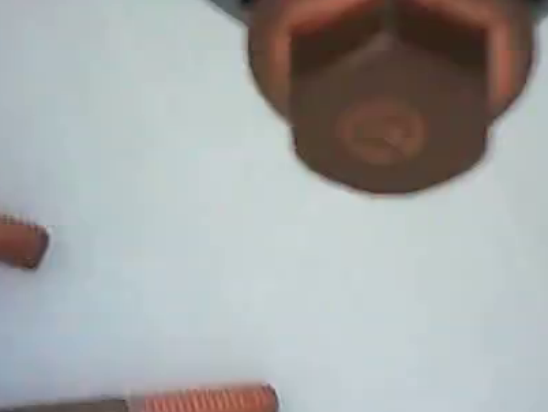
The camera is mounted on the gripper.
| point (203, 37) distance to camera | 265 mm |
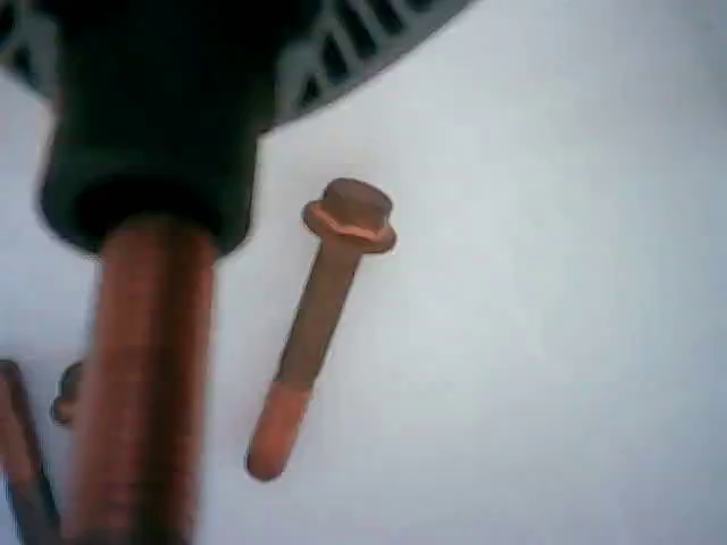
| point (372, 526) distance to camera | 218 mm |
